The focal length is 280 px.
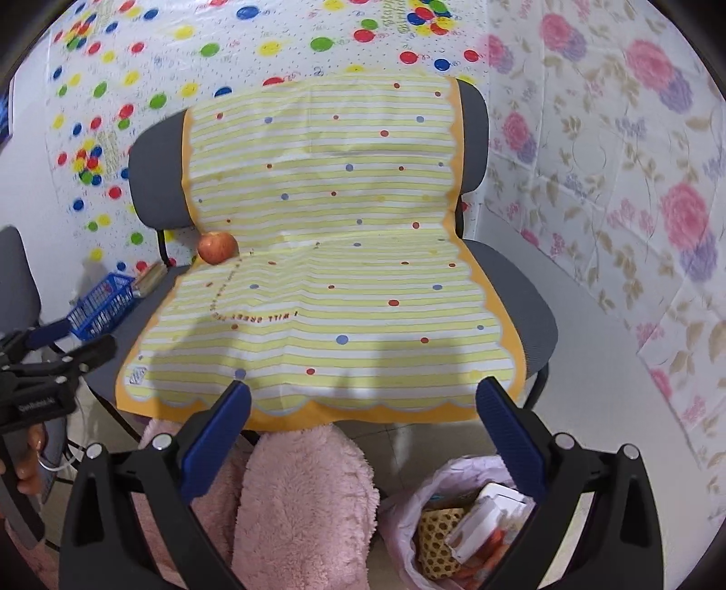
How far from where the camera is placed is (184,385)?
29.4 cm

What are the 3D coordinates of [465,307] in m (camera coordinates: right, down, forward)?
(0.146, 0.001, 0.378)

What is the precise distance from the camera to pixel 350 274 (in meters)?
0.454

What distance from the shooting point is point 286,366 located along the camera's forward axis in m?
0.304

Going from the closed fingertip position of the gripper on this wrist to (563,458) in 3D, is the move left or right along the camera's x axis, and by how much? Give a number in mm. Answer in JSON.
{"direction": "right", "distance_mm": 54}

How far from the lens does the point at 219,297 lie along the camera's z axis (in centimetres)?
42.2

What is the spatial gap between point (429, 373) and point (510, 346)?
0.115 metres

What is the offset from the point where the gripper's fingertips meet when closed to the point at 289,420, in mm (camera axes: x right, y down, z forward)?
(-80, 88, 150)

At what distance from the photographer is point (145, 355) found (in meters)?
0.332

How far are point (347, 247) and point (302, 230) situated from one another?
111 mm

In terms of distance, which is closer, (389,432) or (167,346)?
(167,346)

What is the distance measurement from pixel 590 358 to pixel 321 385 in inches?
23.36

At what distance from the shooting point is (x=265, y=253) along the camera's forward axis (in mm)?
552

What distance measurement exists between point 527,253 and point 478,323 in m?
0.456

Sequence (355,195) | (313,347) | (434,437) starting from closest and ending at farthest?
(313,347), (355,195), (434,437)

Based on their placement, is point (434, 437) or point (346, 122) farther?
point (434, 437)

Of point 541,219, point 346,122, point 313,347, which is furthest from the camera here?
point 541,219

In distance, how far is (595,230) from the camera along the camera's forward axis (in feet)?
1.351

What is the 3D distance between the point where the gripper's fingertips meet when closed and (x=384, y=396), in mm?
171

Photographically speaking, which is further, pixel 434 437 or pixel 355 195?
pixel 434 437

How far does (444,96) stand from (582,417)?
2.610 feet

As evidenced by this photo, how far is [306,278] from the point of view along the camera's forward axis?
438 millimetres

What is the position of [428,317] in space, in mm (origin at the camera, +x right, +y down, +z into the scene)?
(88, 15, 368)

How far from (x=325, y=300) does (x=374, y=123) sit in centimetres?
35.2

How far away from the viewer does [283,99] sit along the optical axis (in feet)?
1.362

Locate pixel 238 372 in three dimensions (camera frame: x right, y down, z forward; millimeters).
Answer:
(-152, 81, 315)

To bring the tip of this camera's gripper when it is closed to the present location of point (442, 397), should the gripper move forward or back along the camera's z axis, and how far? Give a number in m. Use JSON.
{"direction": "forward", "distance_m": 0.162}
